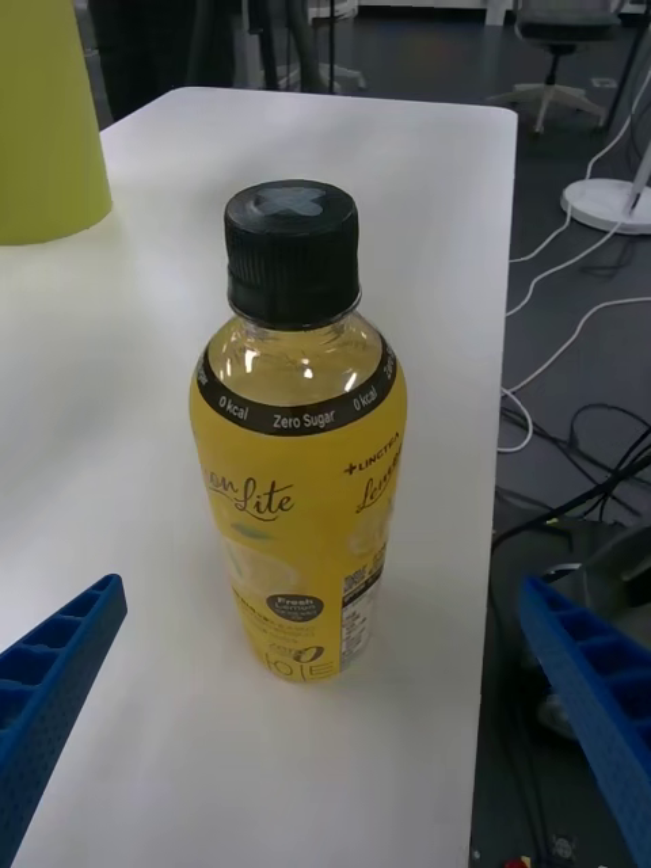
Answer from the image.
Input: Not the length, the width: how wide is the cap at (290, 250)? No need to be exact.
Output: 1 inch.
